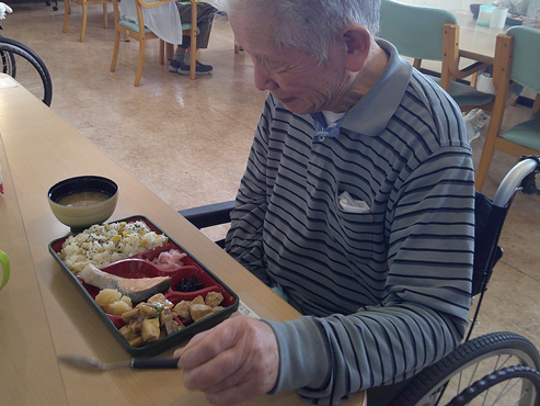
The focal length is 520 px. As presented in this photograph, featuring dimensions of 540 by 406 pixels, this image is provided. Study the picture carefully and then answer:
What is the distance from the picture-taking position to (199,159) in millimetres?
2961

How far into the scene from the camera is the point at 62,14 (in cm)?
627

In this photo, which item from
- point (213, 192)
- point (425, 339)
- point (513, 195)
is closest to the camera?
point (425, 339)

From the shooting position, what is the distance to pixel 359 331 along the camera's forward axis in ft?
2.28

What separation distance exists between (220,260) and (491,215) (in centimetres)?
45

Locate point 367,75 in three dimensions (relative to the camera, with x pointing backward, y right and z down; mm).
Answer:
(-848, 160, -211)

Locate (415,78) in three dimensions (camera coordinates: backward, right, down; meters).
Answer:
(-0.83, 0.23, -0.20)

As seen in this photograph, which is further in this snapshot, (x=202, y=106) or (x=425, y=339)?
(x=202, y=106)

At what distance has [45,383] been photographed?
1.97 feet

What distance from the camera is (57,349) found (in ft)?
2.18

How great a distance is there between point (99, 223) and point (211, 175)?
192 cm

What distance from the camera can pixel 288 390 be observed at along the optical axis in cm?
63

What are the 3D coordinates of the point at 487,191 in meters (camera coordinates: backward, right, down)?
(-2.82, 1.17, -0.06)

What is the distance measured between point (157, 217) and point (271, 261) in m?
0.26

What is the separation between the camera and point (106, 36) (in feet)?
17.8

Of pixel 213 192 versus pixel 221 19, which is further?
pixel 213 192

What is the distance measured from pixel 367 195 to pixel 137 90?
3483 millimetres

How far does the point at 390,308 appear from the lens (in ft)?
2.43

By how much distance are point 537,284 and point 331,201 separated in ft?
5.21

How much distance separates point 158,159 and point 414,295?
2368 mm

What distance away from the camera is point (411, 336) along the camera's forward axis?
2.32ft

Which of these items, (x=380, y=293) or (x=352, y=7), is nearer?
(x=352, y=7)

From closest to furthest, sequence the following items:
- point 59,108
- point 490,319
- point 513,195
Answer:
point 513,195
point 490,319
point 59,108
